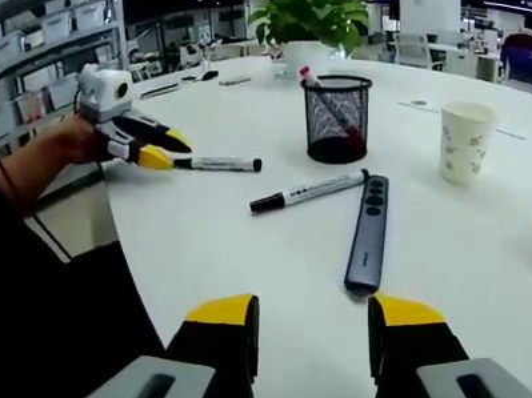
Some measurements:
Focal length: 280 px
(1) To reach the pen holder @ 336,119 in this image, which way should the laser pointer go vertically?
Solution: up
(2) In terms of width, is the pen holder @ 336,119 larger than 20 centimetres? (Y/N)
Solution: N
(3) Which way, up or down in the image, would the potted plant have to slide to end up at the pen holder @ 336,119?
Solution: down
